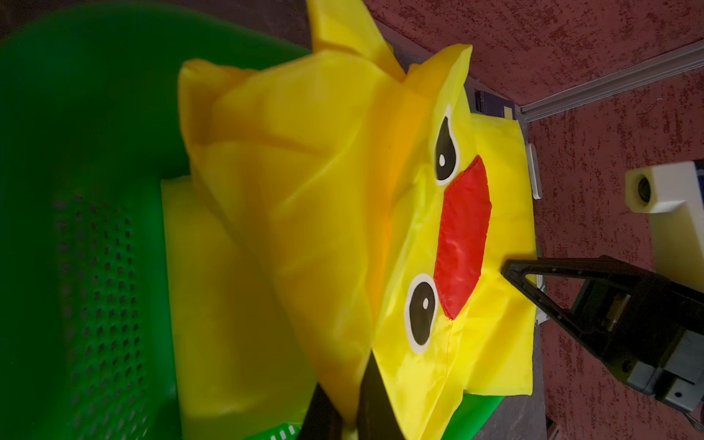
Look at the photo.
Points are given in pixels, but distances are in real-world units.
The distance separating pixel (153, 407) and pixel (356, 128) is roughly 19 cm.
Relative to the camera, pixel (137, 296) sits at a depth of 14 cm.
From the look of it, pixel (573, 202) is 58 cm from the camera.
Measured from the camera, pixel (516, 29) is 37 cm away.
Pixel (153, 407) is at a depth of 15 cm.
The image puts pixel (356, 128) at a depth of 9 cm.
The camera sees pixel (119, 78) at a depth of 10 cm.
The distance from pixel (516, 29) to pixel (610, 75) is 31 cm.
